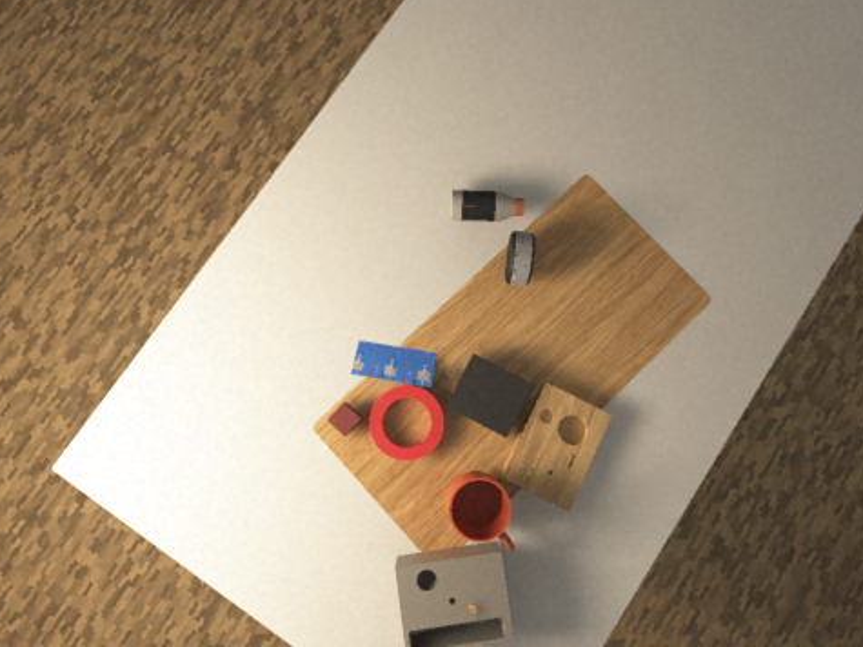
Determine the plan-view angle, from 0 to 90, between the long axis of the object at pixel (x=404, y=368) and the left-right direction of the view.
9 deg
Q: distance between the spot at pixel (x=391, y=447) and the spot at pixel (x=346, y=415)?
3 in
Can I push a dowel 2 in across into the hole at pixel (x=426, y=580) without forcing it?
no
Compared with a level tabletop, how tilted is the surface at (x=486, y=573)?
0 deg
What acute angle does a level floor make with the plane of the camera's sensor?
6 deg
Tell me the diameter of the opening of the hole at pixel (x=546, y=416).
1 in
